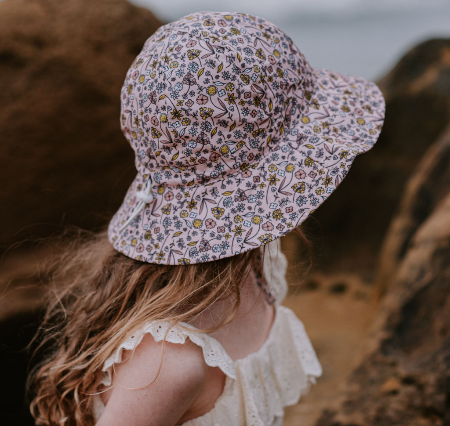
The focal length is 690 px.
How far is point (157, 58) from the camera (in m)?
0.645
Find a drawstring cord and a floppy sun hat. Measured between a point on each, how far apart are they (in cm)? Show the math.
Drawstring cord: at (143, 201), depth ≈ 67.9 cm
Floppy sun hat: at (231, 137), depth ≈ 64.5 cm
Gap in the image plane ≈ 10.4 cm
Depth gap = 67.9 - 64.5 = 3.4 cm
Total distance = √(gap in the image plane² + depth gap²) = √(10.4² + 3.4²) = 10.9 cm
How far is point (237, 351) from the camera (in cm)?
73.1
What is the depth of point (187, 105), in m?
0.629
